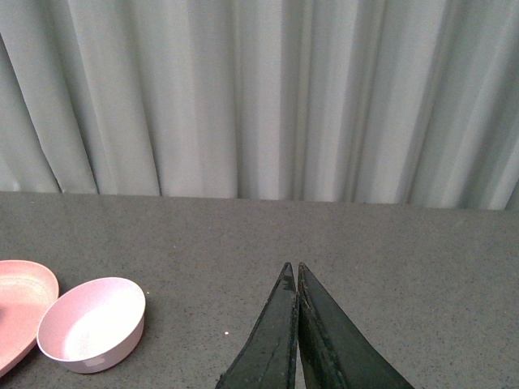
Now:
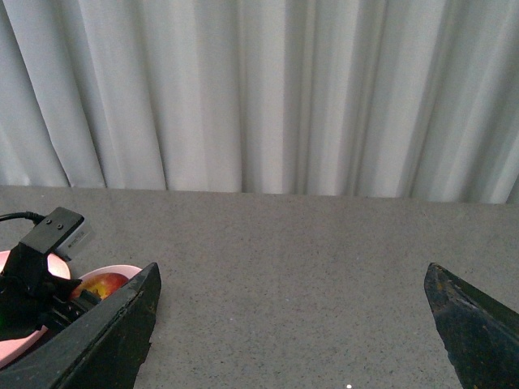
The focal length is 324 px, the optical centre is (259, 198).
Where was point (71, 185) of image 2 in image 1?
[62, 190]
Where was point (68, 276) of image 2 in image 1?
[57, 289]
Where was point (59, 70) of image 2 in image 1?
[48, 72]
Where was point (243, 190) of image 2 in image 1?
[239, 196]
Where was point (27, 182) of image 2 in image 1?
[16, 188]
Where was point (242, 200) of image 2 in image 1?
[237, 206]
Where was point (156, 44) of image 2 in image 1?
[149, 46]
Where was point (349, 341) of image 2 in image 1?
hidden
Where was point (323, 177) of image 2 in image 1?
[320, 183]
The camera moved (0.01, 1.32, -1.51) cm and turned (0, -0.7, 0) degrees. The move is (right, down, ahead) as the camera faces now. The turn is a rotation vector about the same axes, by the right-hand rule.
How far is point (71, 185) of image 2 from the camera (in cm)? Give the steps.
In image 1: (62, 190)
Lens distortion: small
Corrected for the turn = (62, 190) rotated by (0, 0.7, 0) degrees = (67, 190)
Disparity in y = 190 − 185 = 5 px, too small to triangulate
Depth ≈ 76.6 cm
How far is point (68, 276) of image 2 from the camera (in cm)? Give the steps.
In image 1: (57, 289)
Lens distortion: small
Corrected for the turn = (57, 289) rotated by (0, 0.7, 0) degrees = (62, 288)
Disparity in y = 288 − 276 = 12 px
Pixels from centre = 288 − 198 = 90 px
Depth = (focal length × move down − pixels from centre × move ahead) / disparity = (324 × 1.32 − 90 × (-1.51)) / 12 = (427.68 − (-135.9)) / 12 = 563.58 / 12 = 47.0 cm
